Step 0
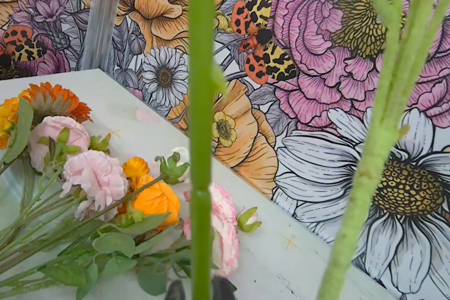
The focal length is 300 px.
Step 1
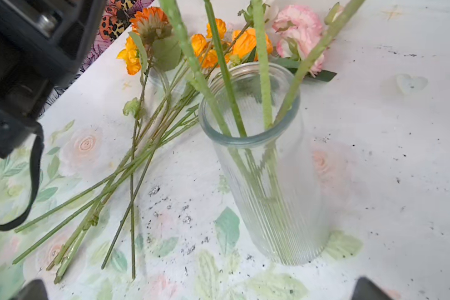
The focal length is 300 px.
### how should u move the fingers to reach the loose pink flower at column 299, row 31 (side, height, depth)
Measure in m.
0.144m to the right, then 0.003m up, then 0.364m forward

